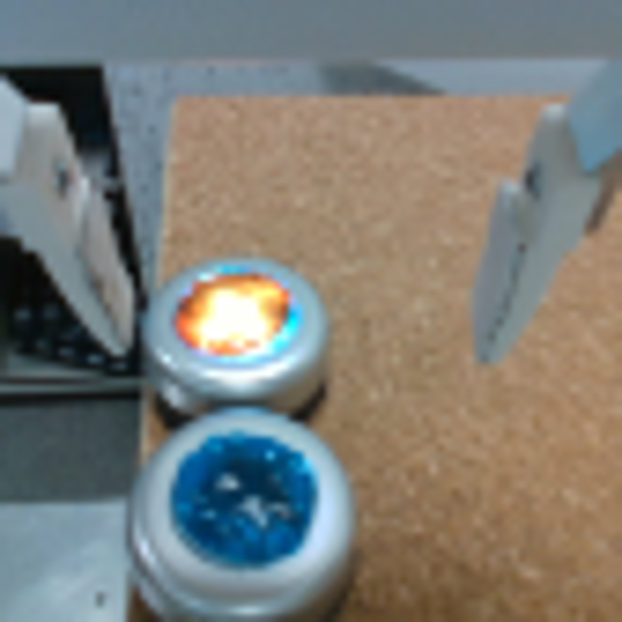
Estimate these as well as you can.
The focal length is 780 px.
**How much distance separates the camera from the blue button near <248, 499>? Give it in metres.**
Approximately 0.222 m

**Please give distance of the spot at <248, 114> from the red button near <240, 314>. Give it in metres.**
Approximately 0.191 m

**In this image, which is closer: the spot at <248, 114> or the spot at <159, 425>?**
The spot at <159, 425>

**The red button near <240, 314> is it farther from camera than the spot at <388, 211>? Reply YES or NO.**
NO

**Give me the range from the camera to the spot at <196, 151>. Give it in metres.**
Approximately 0.407 m

